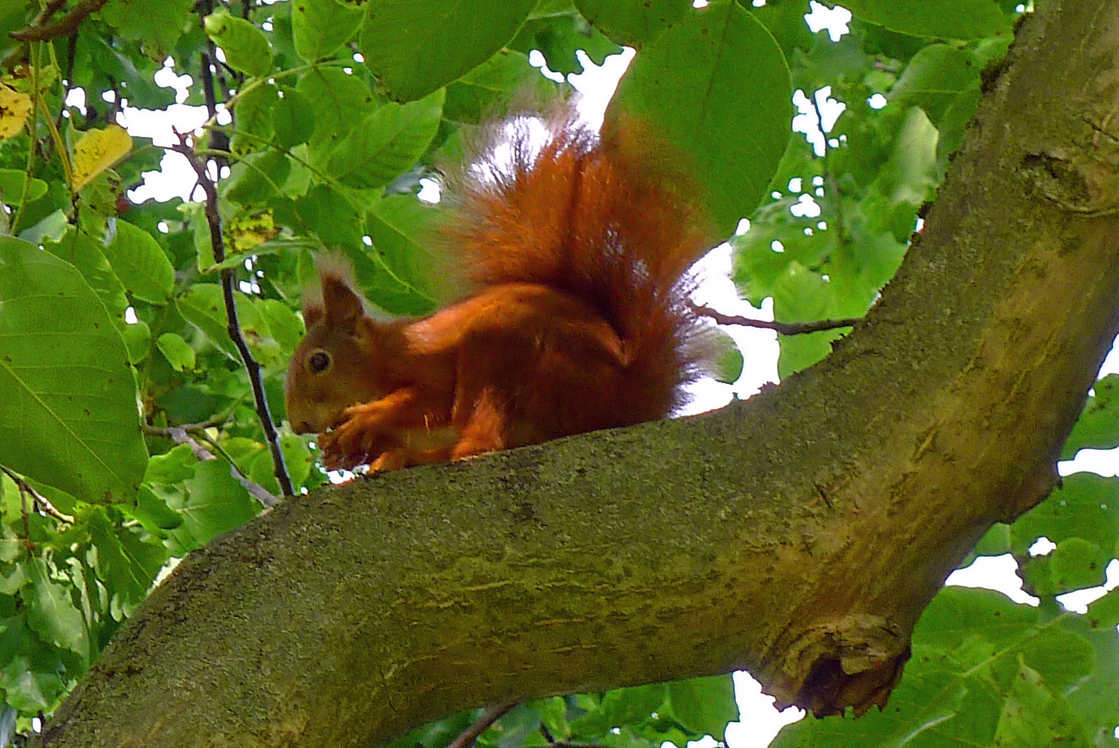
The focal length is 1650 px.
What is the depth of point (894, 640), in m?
0.603
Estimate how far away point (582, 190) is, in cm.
79.2
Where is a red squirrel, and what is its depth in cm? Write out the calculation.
Location: (526, 314)
Edge pixels: (298, 431), (697, 199)
Apparent size = sqrt((697 - 298)^2 + (431 - 199)^2) = 462 px
True size ≈ 22.1 cm
Depth = focal length * true size / apparent size = 1650 * 22.1 / 462 = 78.9 cm
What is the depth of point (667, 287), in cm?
77.3
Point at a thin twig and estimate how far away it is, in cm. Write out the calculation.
Location: (232, 317)
Edge pixels: (181, 136), (285, 495)
Apparent size = sqrt((285 - 181)^2 + (495 - 136)^2) = 374 px
True size ≈ 18.2 cm
Depth = focal length * true size / apparent size = 1650 * 18.2 / 374 = 80.3 cm
